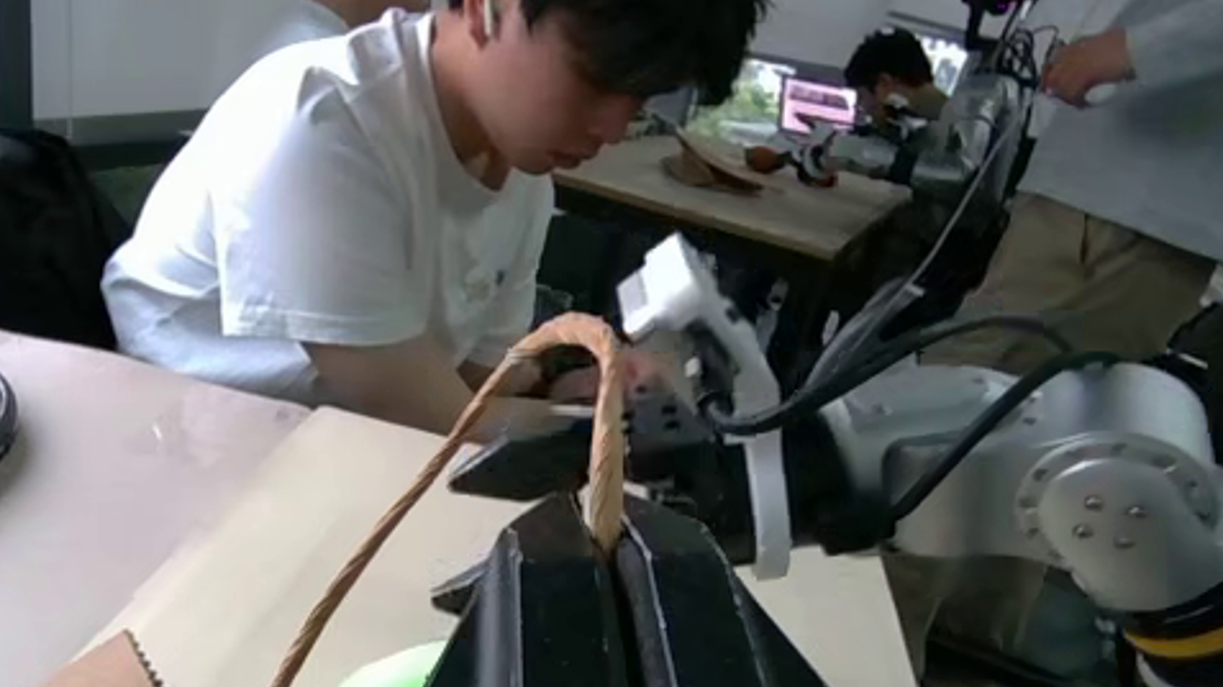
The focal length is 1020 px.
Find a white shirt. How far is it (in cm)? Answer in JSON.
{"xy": [319, 216], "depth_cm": 78.3}
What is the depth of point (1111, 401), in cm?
32.1
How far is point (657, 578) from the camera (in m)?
0.08
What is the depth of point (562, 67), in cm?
74.1
